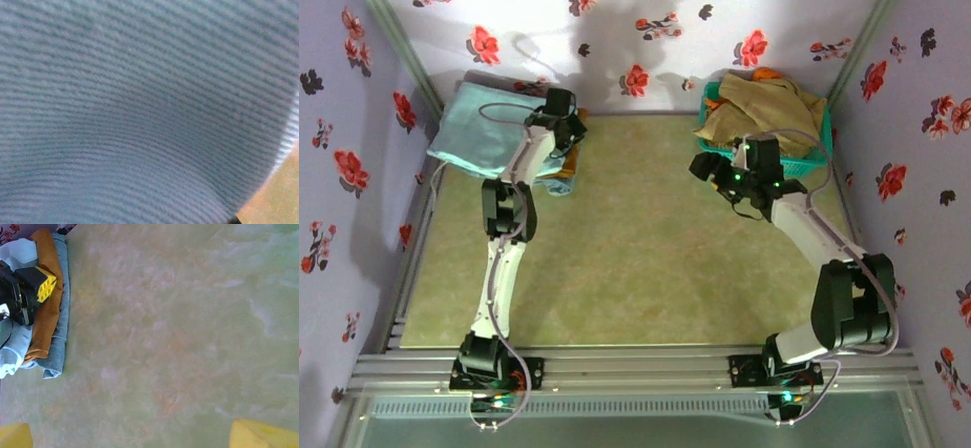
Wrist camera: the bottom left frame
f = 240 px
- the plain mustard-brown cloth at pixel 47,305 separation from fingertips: 392mm
